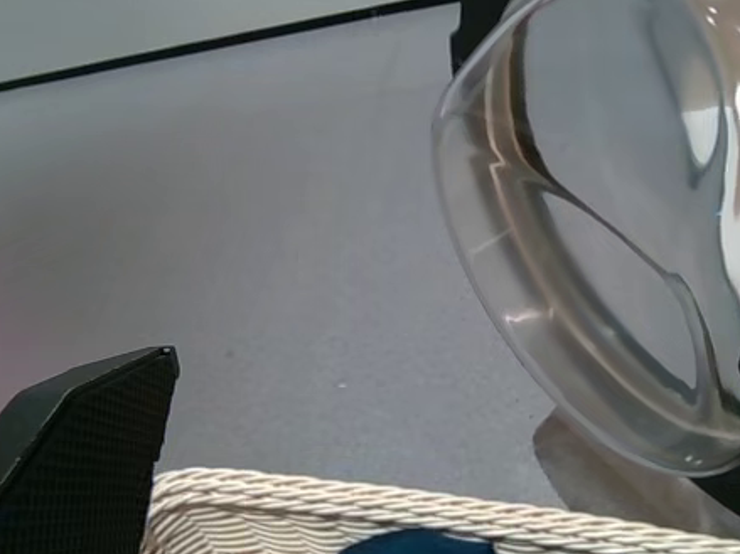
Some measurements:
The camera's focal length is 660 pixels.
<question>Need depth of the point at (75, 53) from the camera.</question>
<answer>2123 mm.</answer>
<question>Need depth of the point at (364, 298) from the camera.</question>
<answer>1022 mm.</answer>
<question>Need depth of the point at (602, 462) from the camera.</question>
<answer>695 mm.</answer>
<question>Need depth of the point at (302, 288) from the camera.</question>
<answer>1084 mm.</answer>
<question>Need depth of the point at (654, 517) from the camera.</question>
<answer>635 mm.</answer>
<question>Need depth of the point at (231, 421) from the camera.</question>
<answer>911 mm.</answer>
